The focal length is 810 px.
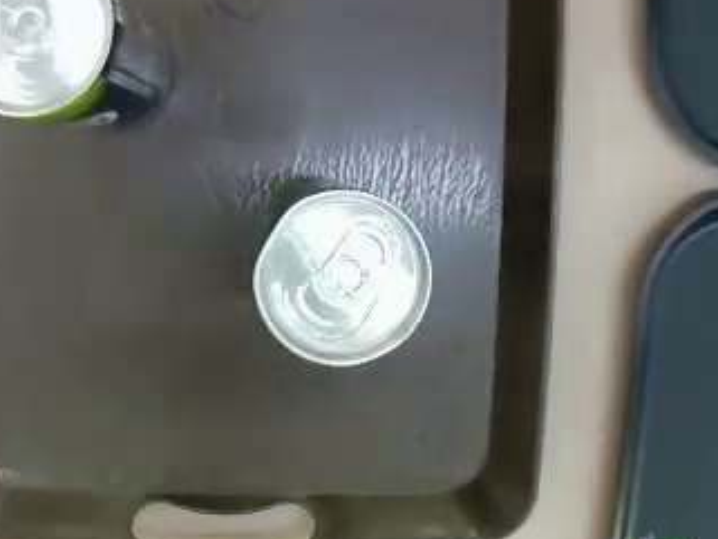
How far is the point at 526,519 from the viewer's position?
1.158 ft

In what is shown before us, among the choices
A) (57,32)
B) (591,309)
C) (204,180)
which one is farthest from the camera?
(591,309)

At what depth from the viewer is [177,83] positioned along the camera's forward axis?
33.7 cm

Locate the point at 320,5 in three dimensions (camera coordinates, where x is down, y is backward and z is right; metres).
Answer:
(-0.115, -0.338, -0.017)

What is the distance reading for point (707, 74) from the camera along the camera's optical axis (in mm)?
357

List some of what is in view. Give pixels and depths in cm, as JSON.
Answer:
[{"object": "brown tray", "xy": [43, 311], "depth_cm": 34.6}]

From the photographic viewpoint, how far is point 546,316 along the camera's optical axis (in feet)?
1.131

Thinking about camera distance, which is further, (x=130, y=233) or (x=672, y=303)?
(x=672, y=303)

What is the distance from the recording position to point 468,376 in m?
0.366

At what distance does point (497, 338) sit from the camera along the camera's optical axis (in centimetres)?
36.4

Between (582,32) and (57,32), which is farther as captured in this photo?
(582,32)

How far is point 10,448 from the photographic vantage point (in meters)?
0.354

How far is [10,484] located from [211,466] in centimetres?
10.1

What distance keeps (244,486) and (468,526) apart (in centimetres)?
10.7

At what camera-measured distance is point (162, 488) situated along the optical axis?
14.26 inches

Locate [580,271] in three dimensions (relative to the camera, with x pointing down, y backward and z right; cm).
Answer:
(0.0, -36.6, 10.3)

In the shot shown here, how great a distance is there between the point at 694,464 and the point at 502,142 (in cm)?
19.4

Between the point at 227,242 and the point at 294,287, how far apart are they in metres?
0.123
